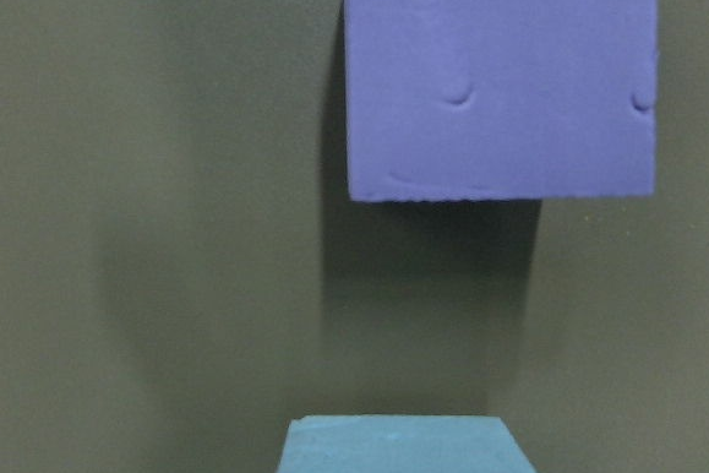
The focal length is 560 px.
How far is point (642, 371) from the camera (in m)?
0.181
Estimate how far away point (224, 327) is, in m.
0.173
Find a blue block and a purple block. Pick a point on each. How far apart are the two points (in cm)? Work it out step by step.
Blue block: pixel (350, 469), depth ~ 13.3 cm
Purple block: pixel (503, 53), depth ~ 10.9 cm
Gap across the image ~ 9.5 cm
Depth gap = 13.3 - 10.9 = 2.4 cm
Total distance = sqrt(gap across the image**2 + depth gap**2) = sqrt(9.5**2 + 2.4**2) = 9.8 cm
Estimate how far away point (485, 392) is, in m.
0.180
